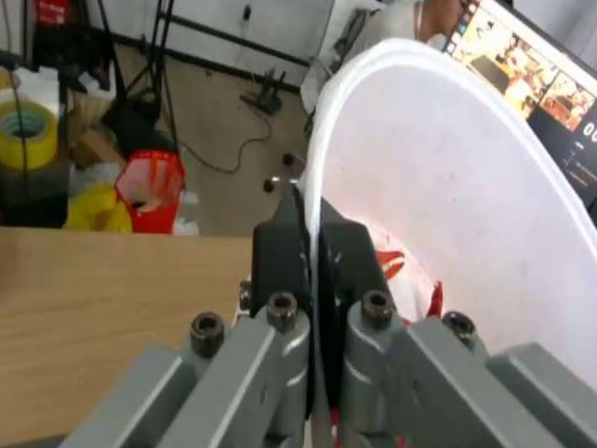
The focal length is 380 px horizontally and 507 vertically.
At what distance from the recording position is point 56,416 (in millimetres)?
417

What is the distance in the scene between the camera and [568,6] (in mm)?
3271

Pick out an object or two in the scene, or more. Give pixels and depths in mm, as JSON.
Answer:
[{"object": "bowl", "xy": [470, 247], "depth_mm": 229}]

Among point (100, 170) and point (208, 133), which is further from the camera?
point (208, 133)

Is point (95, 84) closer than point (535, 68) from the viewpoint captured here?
No

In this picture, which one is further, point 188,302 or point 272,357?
point 188,302

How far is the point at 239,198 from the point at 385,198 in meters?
2.057

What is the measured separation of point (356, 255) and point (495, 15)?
1.337 metres

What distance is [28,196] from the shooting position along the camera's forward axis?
2.411 ft

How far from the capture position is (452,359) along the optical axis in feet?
0.250

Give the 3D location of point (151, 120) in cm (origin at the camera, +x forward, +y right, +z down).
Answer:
(211.6, -85.4, -45.3)

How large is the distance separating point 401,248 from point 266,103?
2.910m

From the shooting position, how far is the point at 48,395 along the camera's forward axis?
0.425 m

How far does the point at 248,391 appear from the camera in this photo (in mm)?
72

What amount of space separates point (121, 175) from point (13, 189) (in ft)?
2.137

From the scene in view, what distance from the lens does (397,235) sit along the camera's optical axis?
0.236 m

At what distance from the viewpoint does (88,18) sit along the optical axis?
213.5 cm

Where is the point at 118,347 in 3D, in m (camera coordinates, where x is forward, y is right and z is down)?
(0.499, -0.249, 0.128)
